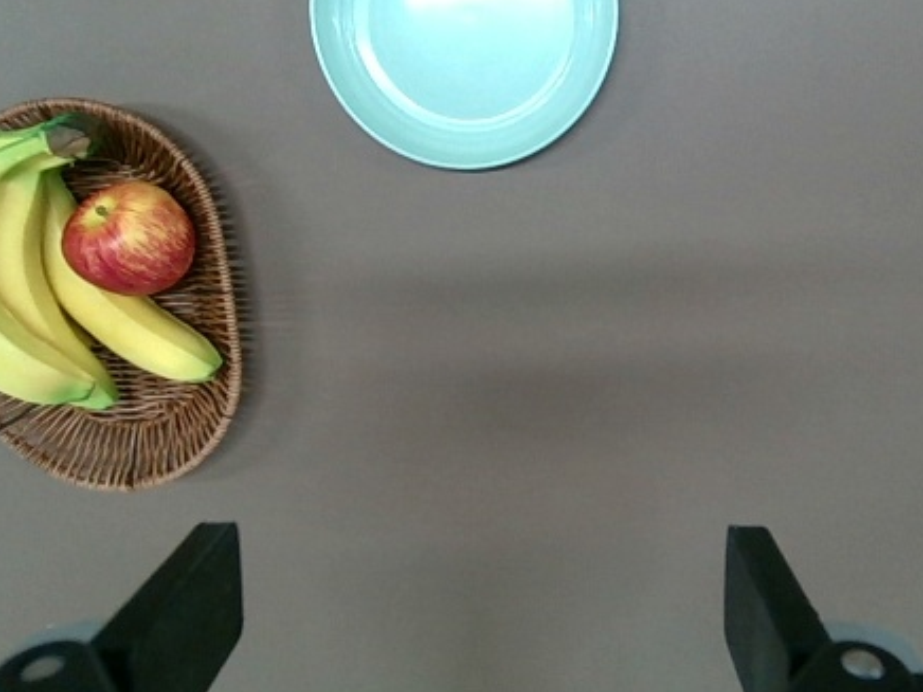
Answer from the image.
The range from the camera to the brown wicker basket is six hundred millimetres.
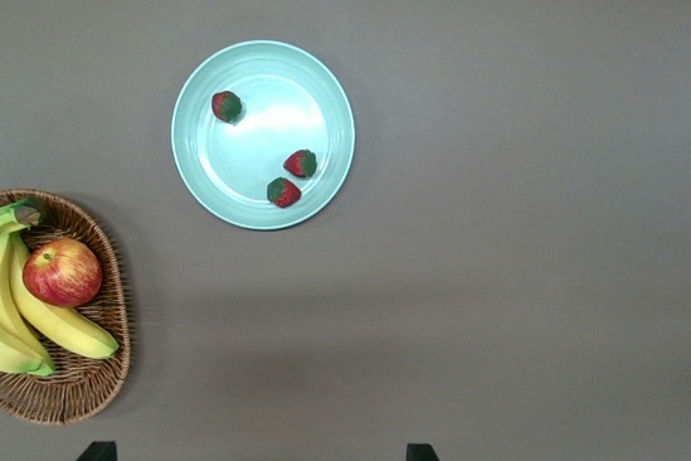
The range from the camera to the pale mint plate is five hundred thirty-six millimetres.
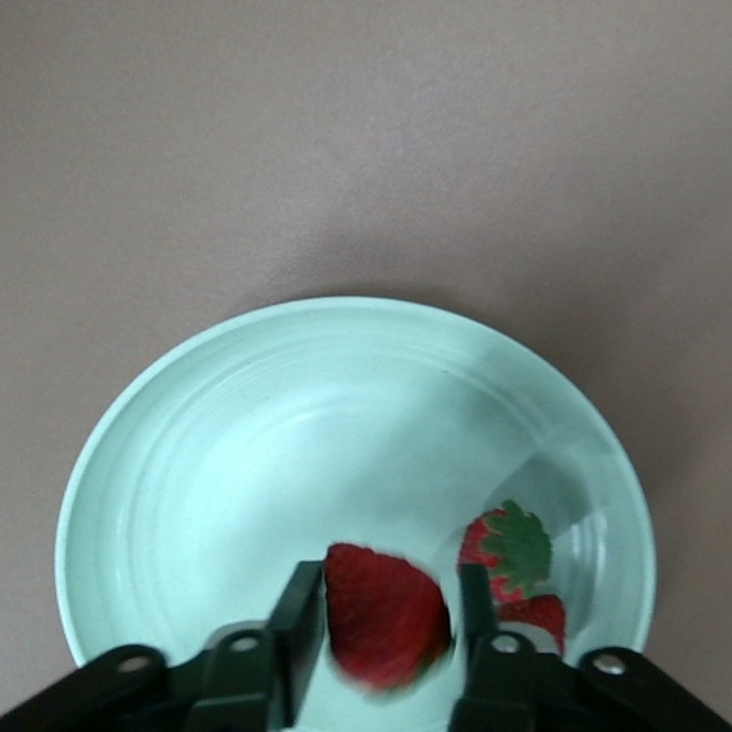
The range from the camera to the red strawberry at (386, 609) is one hundred thirty-eight millimetres.
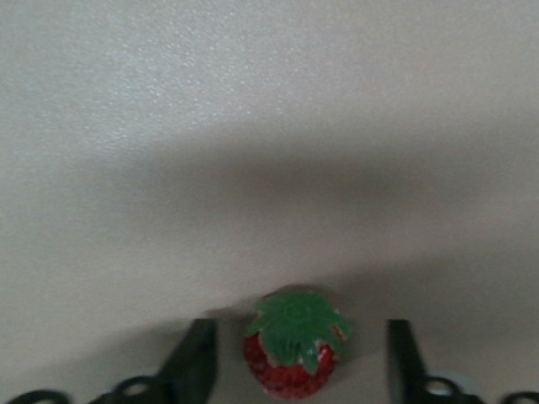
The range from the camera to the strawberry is one hundred forty-four millimetres.
